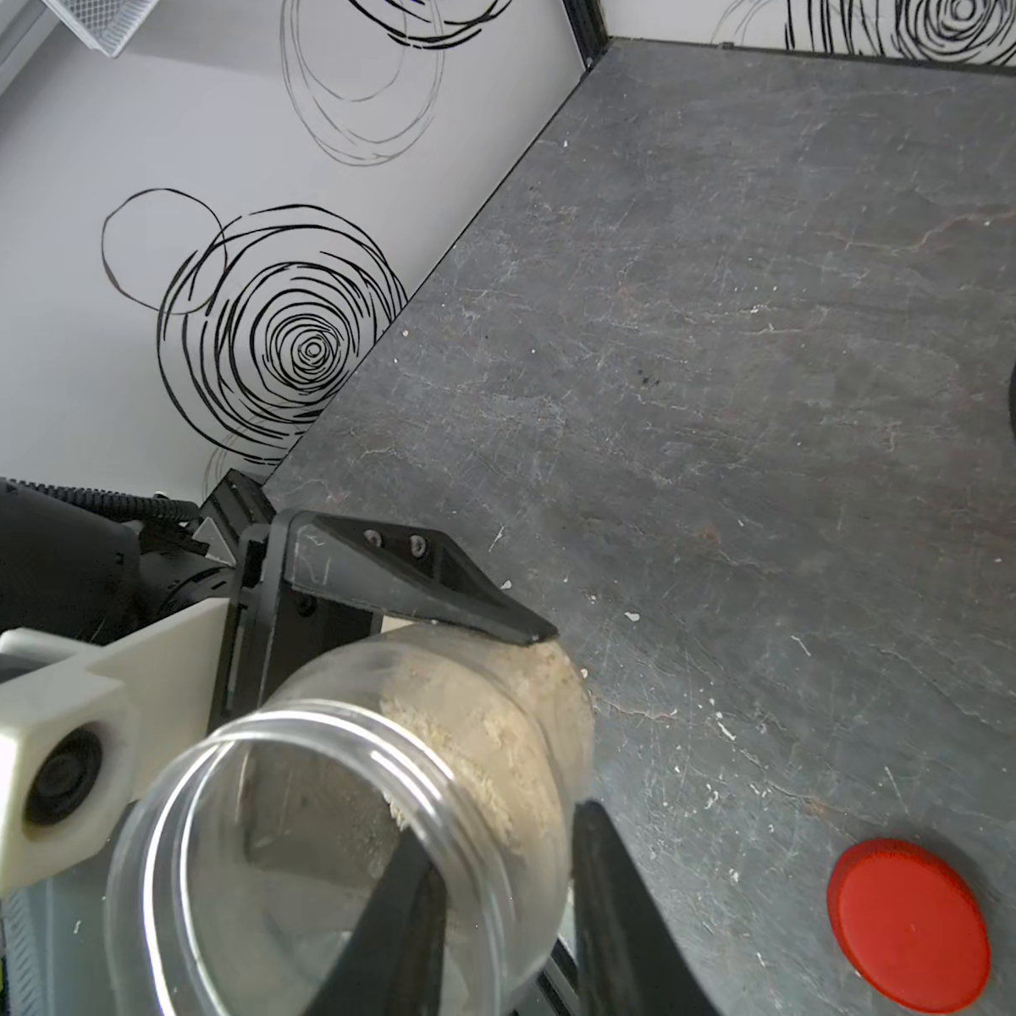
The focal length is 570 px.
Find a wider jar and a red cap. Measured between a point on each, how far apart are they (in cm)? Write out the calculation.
Wider jar: at (427, 759), depth ≈ 9.3 cm
Red cap: at (907, 919), depth ≈ 28.8 cm
Difference in the image plane ≈ 26.7 cm
Depth difference = 28.8 − 9.3 = 19.5 cm
Straight-line distance = √(difference in the image plane² + depth difference²) = √(26.7² + 19.5²) = 33.1 cm
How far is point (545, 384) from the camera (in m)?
0.57
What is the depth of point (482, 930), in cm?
8.5
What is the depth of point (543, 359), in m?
0.58
